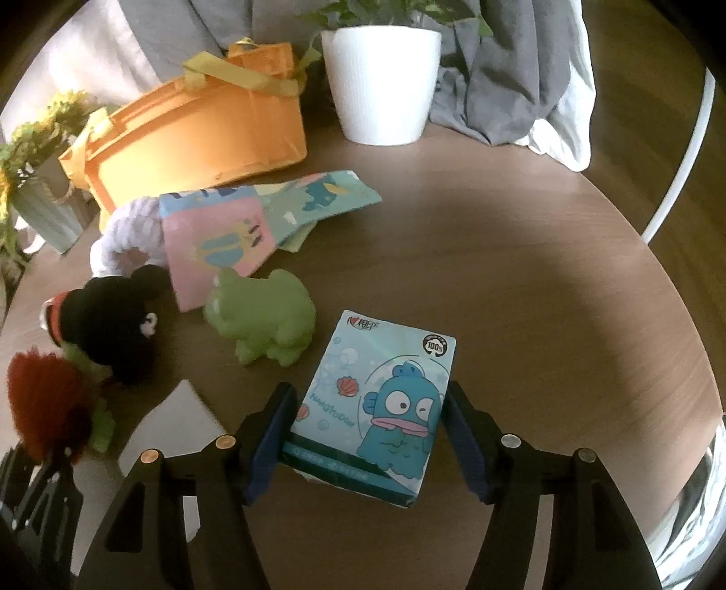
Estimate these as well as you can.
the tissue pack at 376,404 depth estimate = 9.7 centimeters
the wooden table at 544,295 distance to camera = 17.2 centimeters
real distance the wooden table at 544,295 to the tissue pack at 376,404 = 15.3 centimeters
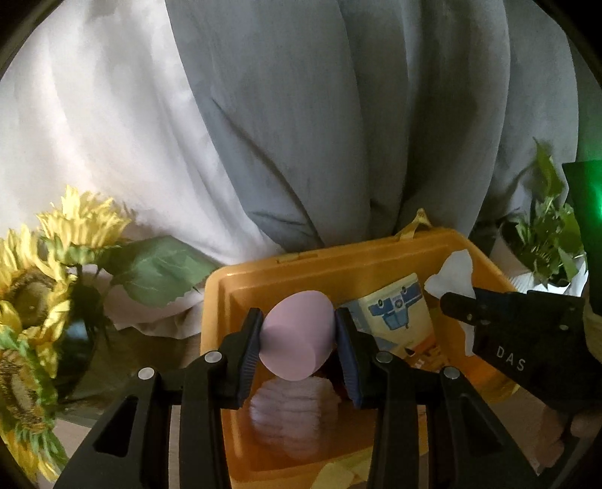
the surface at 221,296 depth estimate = 19.0 centimeters
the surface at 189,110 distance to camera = 18.8 centimeters
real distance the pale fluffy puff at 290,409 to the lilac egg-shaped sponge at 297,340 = 7.9 centimeters
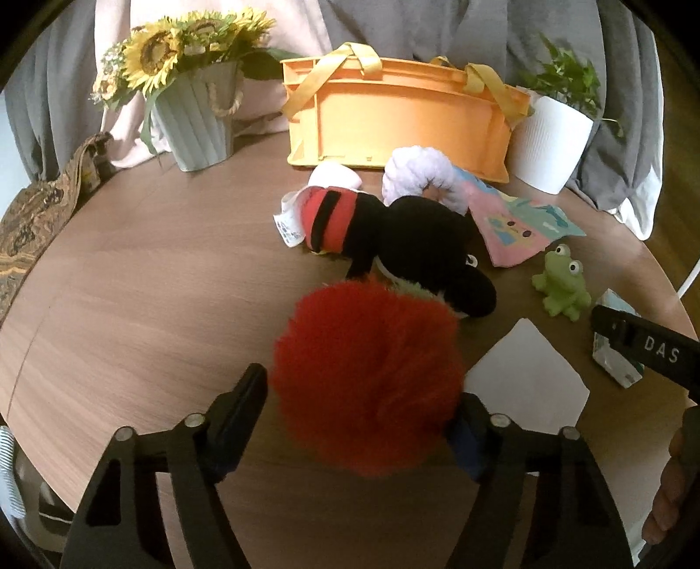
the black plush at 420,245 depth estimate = 15.0 centimeters
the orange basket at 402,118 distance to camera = 25.1 centimeters
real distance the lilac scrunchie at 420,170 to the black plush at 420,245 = 6.8 centimeters
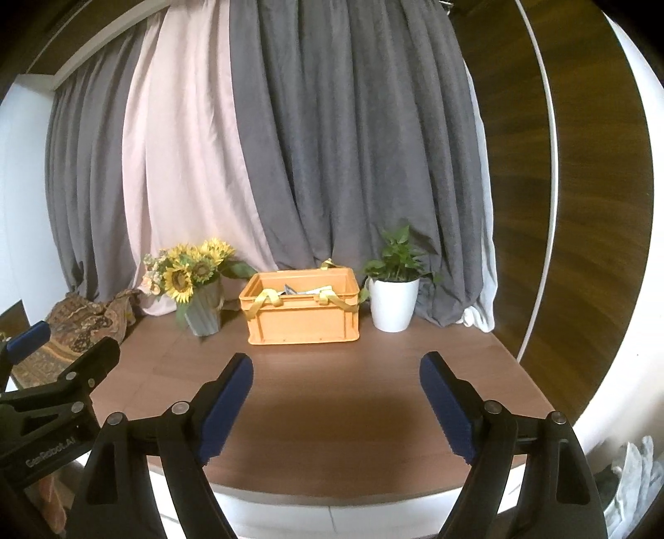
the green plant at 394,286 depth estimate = 61.5 centimeters
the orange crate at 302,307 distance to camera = 60.3 centimeters
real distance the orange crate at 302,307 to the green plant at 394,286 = 22.9 centimeters
